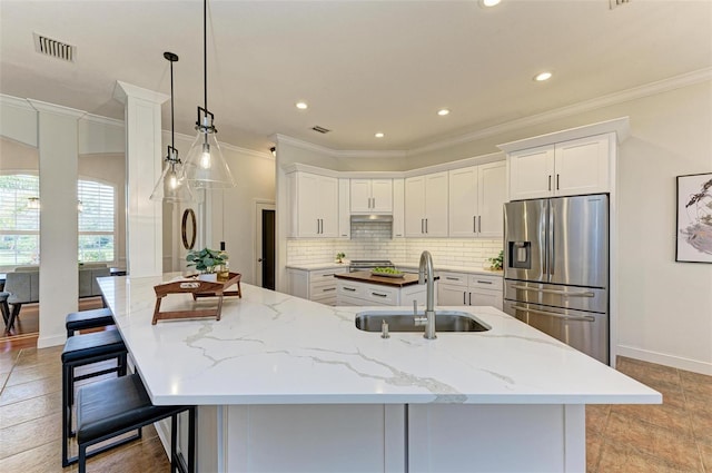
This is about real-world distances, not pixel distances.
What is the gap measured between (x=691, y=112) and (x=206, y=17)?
4.53 meters

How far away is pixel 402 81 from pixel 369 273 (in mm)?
2228

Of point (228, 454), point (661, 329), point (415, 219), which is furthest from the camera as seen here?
point (415, 219)

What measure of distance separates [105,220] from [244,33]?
709 centimetres

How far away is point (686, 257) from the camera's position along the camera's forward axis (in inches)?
122

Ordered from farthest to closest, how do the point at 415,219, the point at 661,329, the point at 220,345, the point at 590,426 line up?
the point at 415,219, the point at 661,329, the point at 590,426, the point at 220,345

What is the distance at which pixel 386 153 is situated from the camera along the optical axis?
577 cm

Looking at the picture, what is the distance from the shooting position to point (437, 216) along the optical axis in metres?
4.86

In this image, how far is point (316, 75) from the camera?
308 centimetres

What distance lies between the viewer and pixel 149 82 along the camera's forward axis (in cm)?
321

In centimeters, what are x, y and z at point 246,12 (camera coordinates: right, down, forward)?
(-78, -159, 221)

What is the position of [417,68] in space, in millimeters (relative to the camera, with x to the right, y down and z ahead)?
(585, -1592, 2947)

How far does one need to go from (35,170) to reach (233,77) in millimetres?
6548

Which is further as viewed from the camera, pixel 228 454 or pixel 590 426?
pixel 590 426

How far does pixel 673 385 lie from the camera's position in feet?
9.18

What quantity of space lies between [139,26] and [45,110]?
253 cm

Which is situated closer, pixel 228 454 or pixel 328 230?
pixel 228 454

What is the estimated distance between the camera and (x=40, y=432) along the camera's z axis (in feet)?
7.09

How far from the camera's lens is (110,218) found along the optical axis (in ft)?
24.1

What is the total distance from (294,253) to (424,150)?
2.85 meters

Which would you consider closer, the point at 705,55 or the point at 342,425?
the point at 342,425

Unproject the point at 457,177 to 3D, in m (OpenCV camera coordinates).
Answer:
(1.51, -0.88, 4.62)

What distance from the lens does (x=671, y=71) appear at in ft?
9.90
